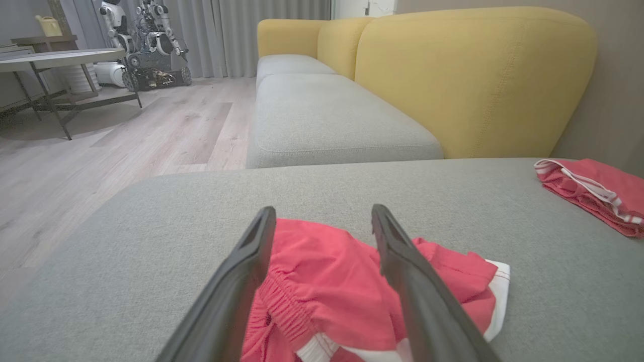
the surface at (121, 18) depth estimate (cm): 260.3
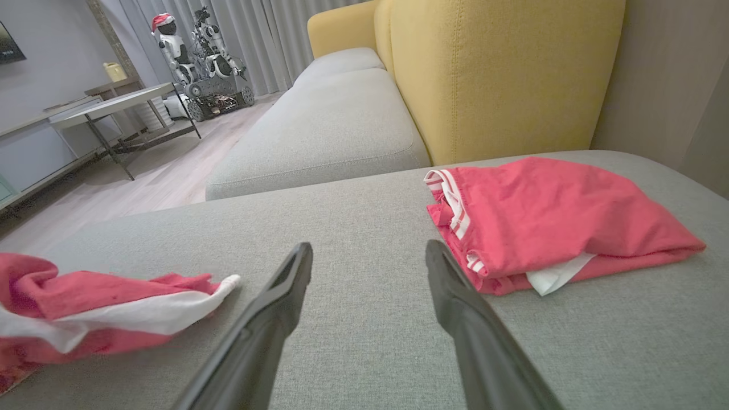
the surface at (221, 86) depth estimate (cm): 305.6
